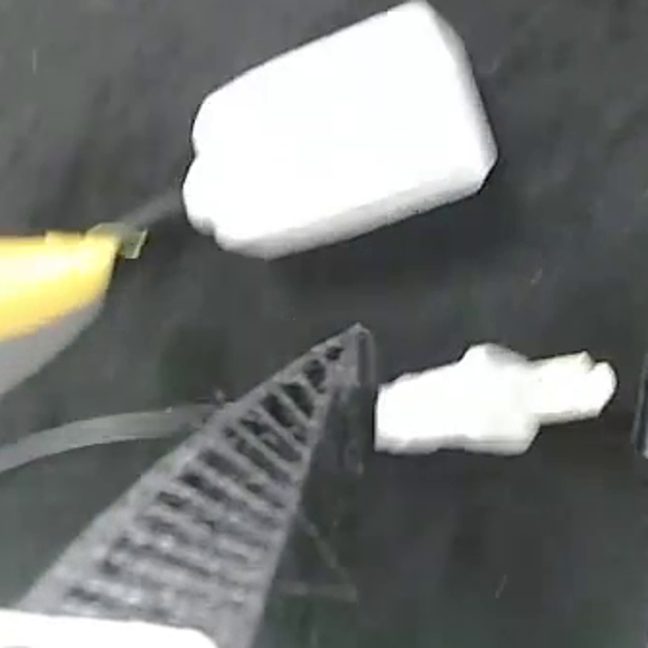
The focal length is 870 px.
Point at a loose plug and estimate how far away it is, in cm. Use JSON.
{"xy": [498, 400], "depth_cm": 14.8}
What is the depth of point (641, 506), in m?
0.148
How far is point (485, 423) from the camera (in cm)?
14.8
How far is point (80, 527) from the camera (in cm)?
17.3
